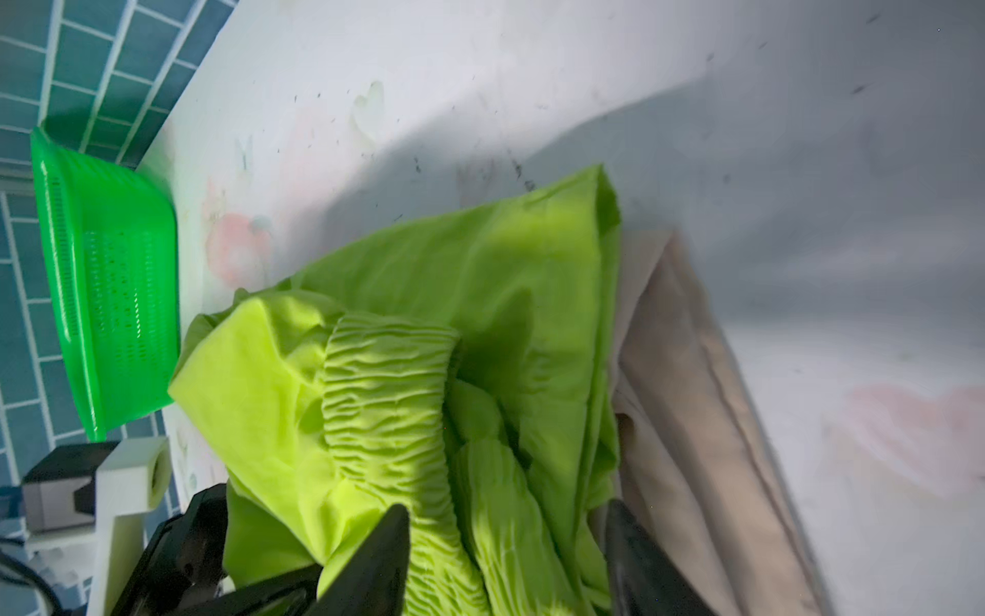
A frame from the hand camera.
Prompt: How far must you still advance to be level with the beige shorts at (688,399)? Use inches. Number only.
Response: 1.9

Prompt: Side offset from my fingertips to the beige shorts at (688,399)? Use inches. Number only. Positive means right.
Response: 3.0

